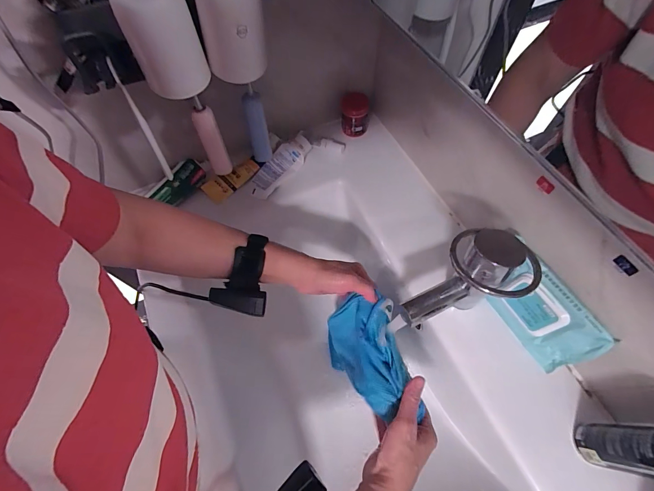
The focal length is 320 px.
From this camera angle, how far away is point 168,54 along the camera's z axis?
305 mm

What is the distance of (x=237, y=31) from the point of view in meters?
0.316

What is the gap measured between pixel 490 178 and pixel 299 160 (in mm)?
319

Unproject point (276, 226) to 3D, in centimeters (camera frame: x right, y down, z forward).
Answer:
(-9.5, -3.7, 60.3)

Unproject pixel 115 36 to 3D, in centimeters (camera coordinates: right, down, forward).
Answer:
(-22.0, -21.8, 33.3)

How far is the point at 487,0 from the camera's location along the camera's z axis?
0.558m

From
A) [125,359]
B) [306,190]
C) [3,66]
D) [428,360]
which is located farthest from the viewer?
[306,190]

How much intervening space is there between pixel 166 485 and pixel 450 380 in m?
0.392

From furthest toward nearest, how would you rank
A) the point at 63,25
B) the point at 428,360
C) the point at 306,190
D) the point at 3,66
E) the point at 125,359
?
the point at 306,190, the point at 428,360, the point at 3,66, the point at 63,25, the point at 125,359

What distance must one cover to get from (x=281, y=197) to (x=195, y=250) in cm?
22.5

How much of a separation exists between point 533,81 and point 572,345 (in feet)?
1.128

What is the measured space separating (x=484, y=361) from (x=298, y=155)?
0.448 metres

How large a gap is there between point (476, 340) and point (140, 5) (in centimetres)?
53.9

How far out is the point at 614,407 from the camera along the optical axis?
1.271 ft

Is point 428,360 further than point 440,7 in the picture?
Yes

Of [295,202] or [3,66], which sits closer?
[3,66]

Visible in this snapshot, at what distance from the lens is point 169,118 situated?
0.502m

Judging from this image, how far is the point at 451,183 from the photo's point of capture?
1.664 feet

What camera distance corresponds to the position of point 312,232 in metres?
0.623

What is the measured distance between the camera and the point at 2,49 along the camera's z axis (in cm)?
35.2

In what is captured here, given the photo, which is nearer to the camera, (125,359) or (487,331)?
(125,359)

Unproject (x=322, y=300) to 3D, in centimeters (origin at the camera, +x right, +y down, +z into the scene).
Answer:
(-1.0, 10.9, 63.6)

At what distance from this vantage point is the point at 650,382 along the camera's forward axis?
333 mm
